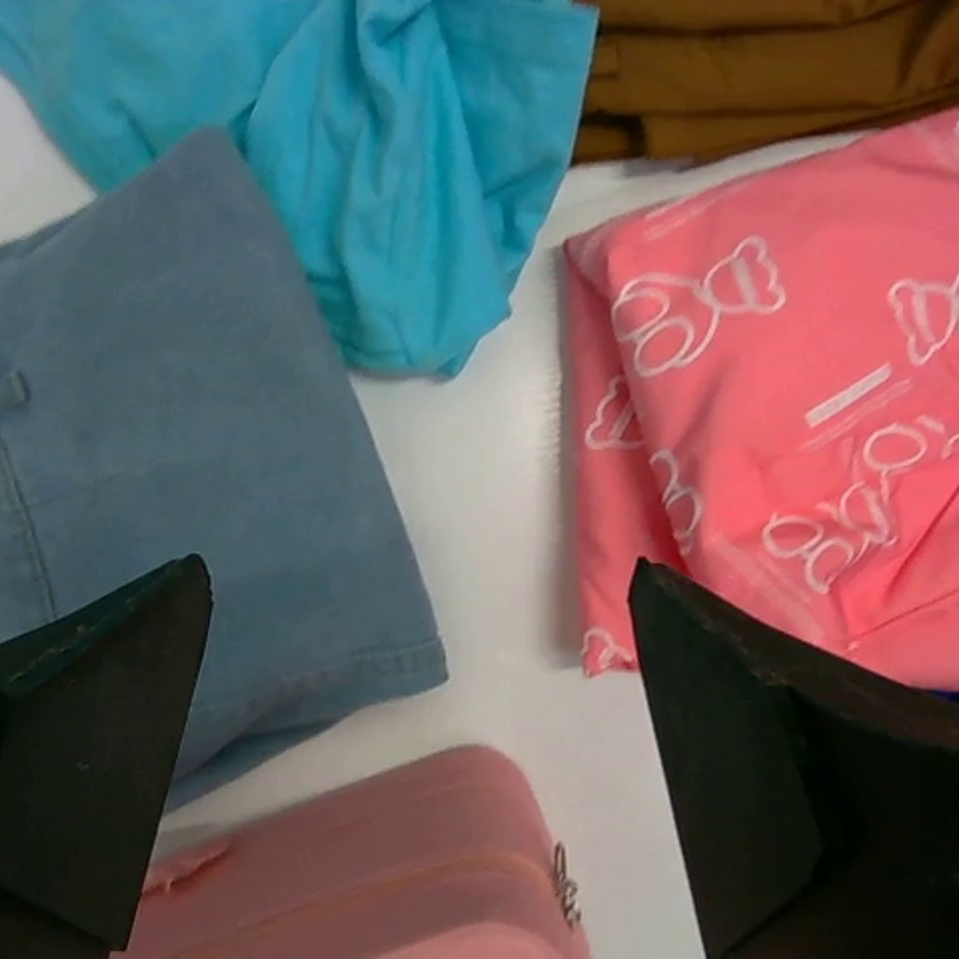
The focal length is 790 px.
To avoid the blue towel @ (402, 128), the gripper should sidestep right.
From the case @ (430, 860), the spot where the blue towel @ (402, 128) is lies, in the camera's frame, 0.01 m left, 0.26 m up and 0.04 m forward.
